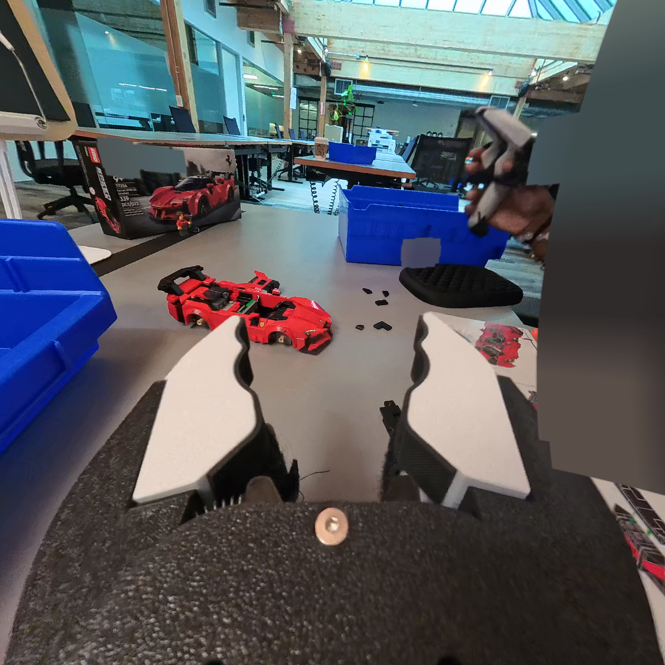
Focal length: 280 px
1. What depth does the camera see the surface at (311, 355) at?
27.7 centimeters.
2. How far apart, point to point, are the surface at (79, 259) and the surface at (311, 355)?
19.5 centimeters.
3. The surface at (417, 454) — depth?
7.0 centimeters.
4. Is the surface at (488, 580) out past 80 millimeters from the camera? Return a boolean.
False
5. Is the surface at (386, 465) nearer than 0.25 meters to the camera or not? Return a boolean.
True
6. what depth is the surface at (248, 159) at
395.1 centimeters.
